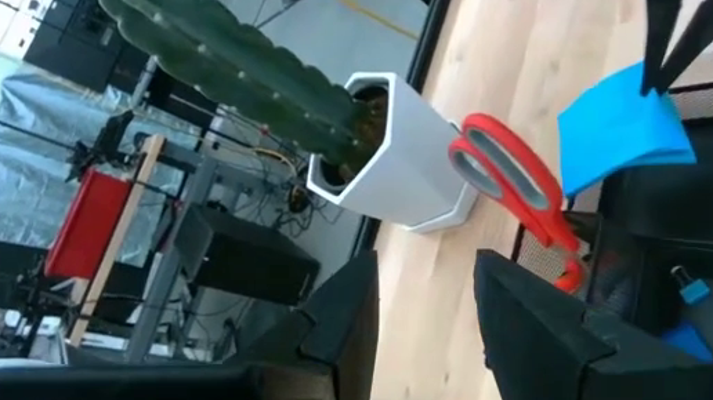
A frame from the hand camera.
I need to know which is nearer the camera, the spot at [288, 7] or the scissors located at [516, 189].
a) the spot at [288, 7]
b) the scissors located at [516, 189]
b)
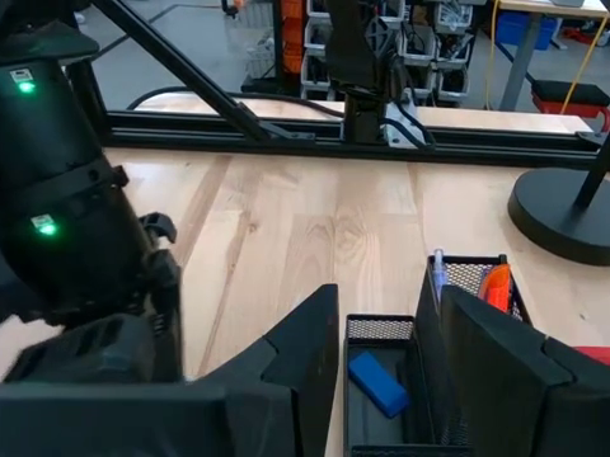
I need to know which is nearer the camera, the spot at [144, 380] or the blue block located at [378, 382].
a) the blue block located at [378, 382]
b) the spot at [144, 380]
b)
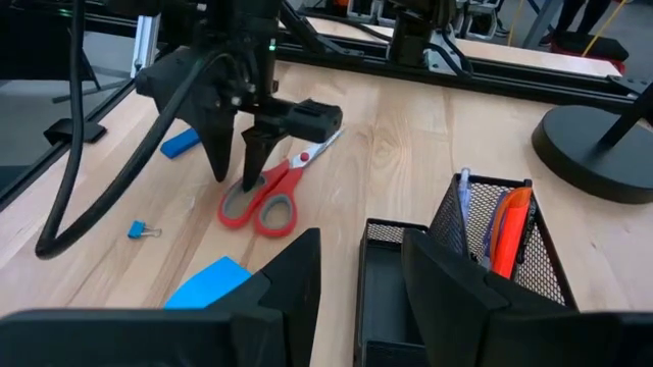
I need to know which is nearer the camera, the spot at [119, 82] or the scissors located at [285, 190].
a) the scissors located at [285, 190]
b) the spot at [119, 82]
a)
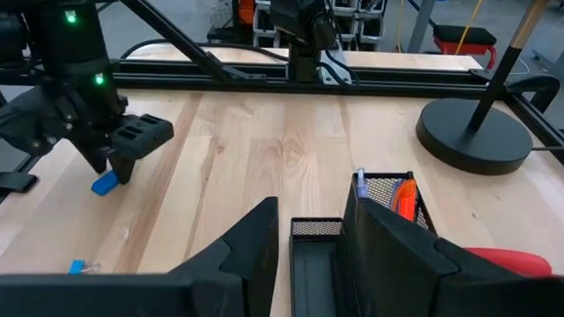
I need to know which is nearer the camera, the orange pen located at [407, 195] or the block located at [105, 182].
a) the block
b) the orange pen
b)
